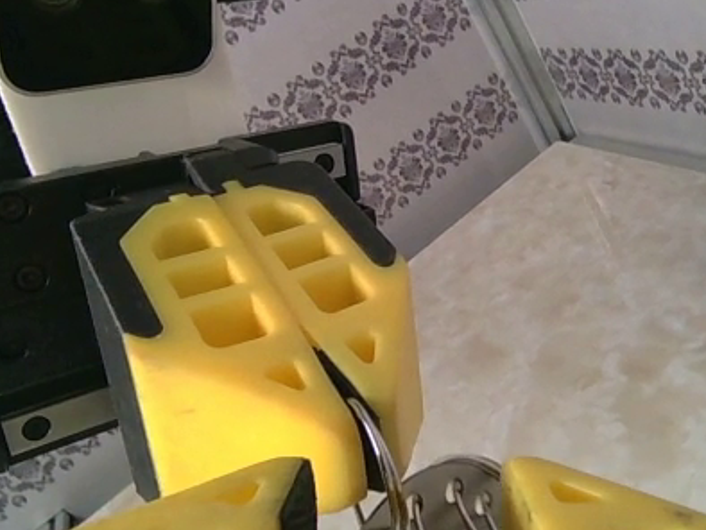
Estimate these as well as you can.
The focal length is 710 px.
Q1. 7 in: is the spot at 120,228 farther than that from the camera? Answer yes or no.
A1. no

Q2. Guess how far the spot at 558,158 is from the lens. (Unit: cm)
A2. 80.4 cm

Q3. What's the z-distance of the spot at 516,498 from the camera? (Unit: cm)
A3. 8.1 cm

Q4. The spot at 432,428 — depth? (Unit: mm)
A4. 580 mm

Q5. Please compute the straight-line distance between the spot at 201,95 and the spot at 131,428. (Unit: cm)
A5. 7.2 cm

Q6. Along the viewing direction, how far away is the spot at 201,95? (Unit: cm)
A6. 15.7 cm

